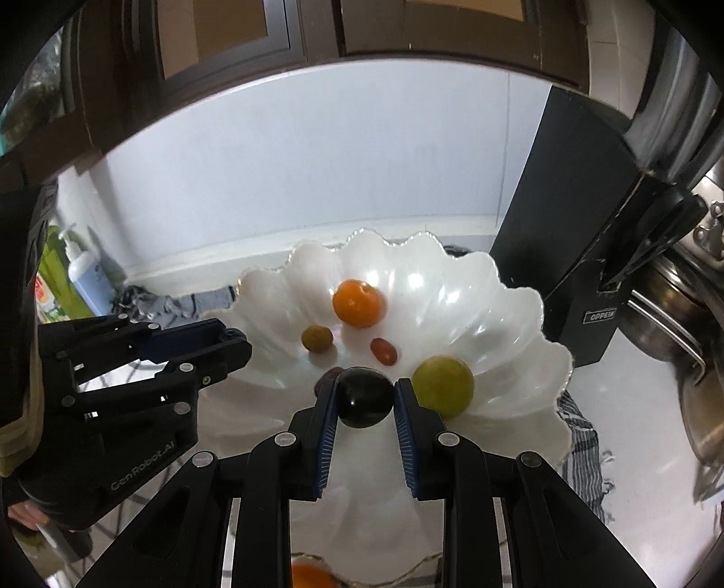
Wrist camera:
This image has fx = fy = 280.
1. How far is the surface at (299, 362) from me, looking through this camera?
0.248 m
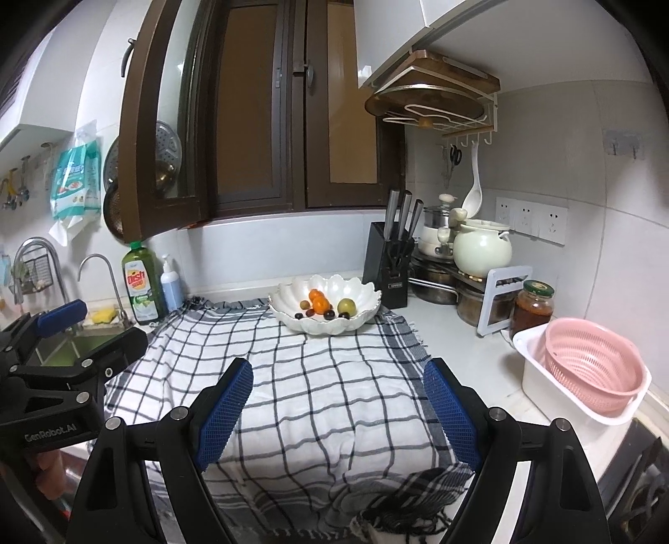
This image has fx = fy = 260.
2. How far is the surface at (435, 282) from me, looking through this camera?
0.724 m
